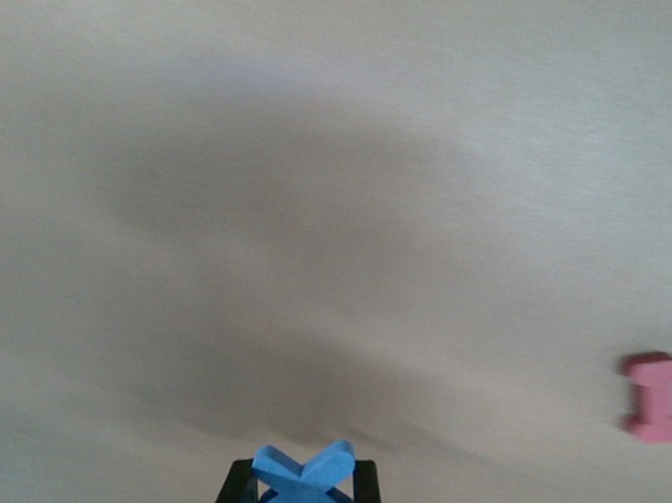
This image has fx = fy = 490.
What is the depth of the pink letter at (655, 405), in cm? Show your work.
Real size ≈ 3.3 cm
Endpoints: (655, 443), (657, 353)
Apparent size = √((657 − 655)² + (443 − 353)²) = 90 px
Depth = focal length × real size ÷ apparent size = 490 × 3.3 ÷ 90 = 18.0 cm
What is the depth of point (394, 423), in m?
0.189
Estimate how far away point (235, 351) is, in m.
0.188
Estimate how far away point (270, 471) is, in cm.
15.2
